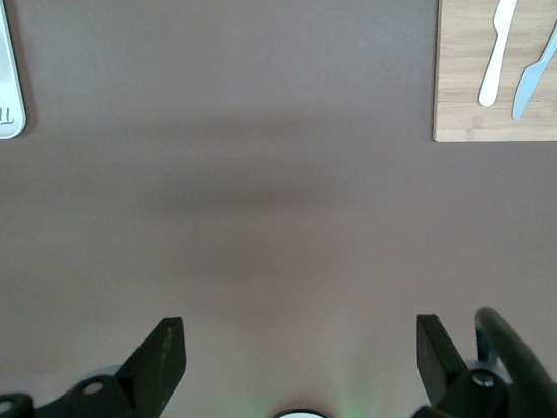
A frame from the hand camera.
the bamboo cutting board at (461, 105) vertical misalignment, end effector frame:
4.5 inches up.
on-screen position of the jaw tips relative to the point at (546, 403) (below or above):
Above.
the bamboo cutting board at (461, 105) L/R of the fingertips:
Right.
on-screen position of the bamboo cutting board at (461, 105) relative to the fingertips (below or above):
Above.
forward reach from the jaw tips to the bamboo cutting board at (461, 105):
15.1 inches.
